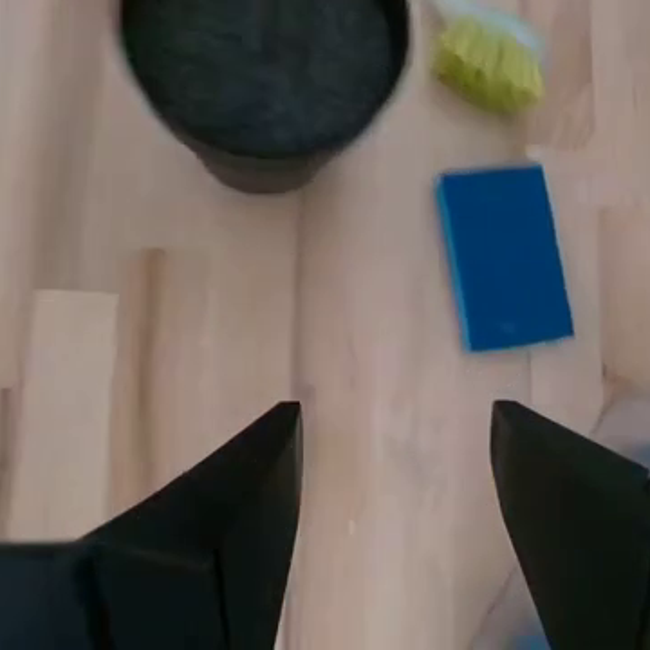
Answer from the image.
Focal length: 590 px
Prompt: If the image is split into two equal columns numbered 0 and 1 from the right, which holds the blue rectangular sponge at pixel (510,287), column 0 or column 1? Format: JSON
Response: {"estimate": "column 0"}

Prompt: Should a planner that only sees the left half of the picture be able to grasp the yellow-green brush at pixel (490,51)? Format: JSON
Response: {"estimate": "no"}

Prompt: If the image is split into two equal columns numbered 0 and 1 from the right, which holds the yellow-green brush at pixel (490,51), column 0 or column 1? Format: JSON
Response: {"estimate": "column 0"}

